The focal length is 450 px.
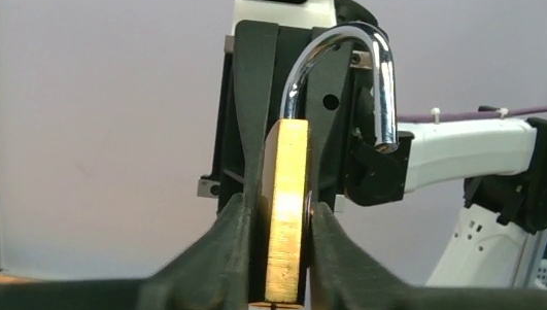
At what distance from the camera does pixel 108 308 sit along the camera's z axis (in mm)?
36

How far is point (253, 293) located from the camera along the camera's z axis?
0.362ft

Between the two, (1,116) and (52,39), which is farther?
(1,116)

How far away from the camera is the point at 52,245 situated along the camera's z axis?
0.894m

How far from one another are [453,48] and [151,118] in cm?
53.2

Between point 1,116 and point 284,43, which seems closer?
point 284,43

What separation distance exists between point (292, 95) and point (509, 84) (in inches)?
26.44

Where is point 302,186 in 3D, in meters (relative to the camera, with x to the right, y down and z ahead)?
(0.008, 0.009, 0.120)

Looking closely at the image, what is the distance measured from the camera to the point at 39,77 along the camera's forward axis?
80.3 cm

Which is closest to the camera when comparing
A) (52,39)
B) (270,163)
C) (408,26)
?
(270,163)

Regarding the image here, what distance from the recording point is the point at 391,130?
0.150 meters

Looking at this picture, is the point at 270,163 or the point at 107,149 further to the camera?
the point at 107,149

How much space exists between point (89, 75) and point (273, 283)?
2.537 ft

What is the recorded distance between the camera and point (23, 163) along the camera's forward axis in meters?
0.852

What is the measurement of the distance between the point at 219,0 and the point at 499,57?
471 millimetres

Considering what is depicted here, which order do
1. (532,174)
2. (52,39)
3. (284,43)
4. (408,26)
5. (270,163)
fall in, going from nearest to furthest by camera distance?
(270,163)
(284,43)
(532,174)
(408,26)
(52,39)

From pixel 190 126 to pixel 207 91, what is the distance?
7.1 cm

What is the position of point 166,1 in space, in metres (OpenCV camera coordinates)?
(-0.177, -0.254, 0.741)

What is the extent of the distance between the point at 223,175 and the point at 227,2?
1.841 ft

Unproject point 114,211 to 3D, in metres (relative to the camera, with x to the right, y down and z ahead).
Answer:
(-0.302, 0.108, 0.857)

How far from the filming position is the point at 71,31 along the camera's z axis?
77.3 cm

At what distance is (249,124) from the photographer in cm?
19.7

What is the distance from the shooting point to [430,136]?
1.229ft
